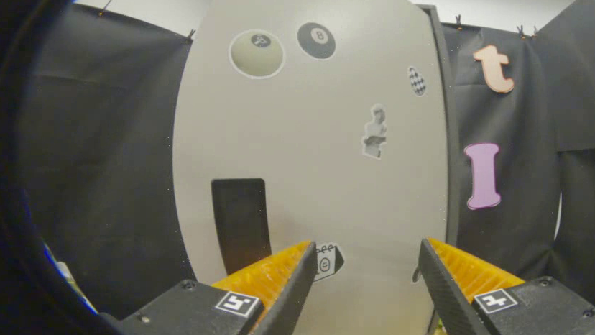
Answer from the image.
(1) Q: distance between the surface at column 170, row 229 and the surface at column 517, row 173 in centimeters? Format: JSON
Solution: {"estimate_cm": 158.2}
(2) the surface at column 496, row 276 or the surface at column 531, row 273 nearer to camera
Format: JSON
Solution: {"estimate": "surface at column 496, row 276"}
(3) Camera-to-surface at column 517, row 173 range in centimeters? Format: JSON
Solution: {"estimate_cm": 66.0}
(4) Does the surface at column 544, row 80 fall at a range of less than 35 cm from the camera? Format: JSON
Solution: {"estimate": false}
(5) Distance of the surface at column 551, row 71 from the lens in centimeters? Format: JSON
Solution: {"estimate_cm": 49.3}
